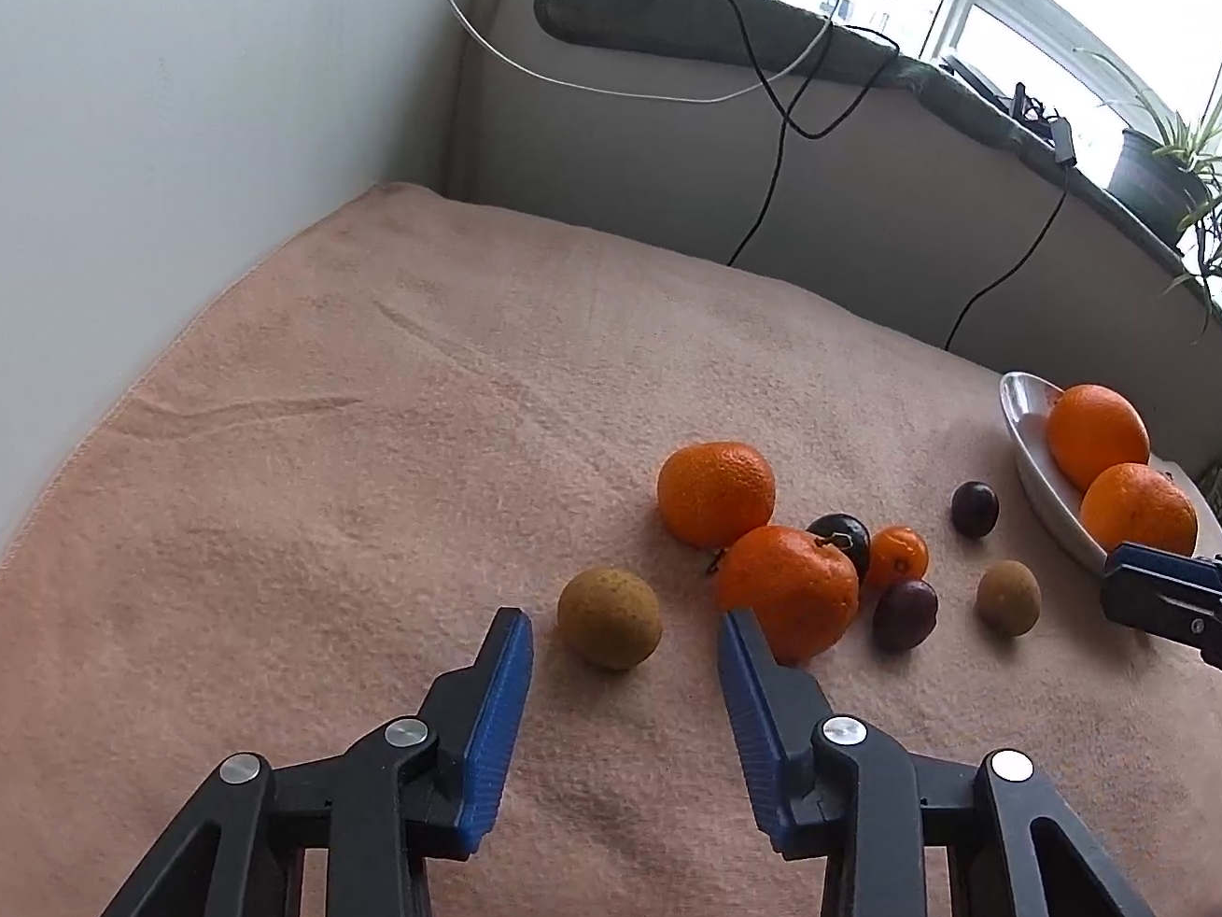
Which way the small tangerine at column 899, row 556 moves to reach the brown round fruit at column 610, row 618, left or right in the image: left.
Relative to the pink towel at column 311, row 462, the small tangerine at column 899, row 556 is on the right in the image.
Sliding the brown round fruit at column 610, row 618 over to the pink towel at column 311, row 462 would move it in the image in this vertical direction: up.
